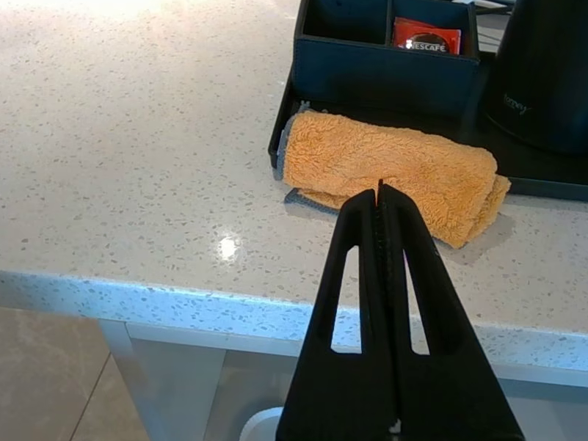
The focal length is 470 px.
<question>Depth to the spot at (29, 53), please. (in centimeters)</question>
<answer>Around 47.7 cm.</answer>
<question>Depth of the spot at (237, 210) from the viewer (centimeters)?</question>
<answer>Around 33.4 cm.</answer>
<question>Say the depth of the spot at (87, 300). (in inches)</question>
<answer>Around 11.8 in.</answer>
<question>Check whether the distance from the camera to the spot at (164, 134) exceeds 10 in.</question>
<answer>Yep.</answer>
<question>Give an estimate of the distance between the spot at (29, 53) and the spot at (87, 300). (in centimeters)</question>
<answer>Around 30.1 cm.</answer>
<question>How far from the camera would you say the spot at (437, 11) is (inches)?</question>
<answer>Around 17.7 in.</answer>
